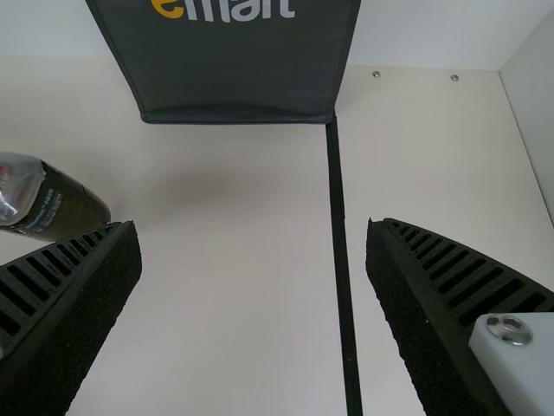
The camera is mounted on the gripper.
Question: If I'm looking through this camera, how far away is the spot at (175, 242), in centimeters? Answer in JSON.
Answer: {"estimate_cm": 44.6}

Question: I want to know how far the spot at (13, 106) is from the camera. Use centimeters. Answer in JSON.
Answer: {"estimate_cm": 52.9}

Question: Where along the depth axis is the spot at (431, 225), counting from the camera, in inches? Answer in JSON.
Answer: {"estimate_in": 18.6}

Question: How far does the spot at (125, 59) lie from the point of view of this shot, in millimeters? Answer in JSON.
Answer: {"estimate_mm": 422}

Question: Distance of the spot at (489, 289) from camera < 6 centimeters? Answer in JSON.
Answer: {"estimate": false}

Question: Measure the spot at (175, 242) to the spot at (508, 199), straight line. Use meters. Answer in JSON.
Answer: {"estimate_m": 0.480}

